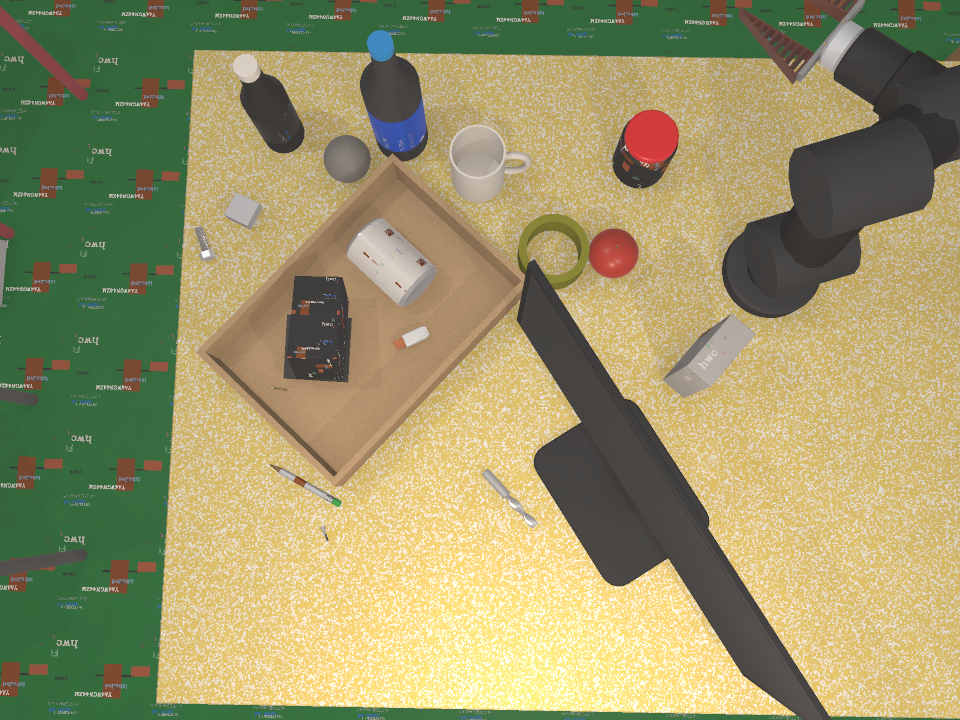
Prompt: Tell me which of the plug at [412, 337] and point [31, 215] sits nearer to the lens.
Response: Pretty sure it's the plug at [412, 337].

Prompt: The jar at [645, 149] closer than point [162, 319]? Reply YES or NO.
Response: YES.

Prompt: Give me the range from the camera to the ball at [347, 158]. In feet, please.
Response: It's roughly 4.4 feet from the lens.

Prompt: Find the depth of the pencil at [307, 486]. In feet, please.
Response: Close to 4.4 feet.

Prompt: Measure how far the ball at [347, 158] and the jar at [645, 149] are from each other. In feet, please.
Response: About 1.3 feet, straight-line.

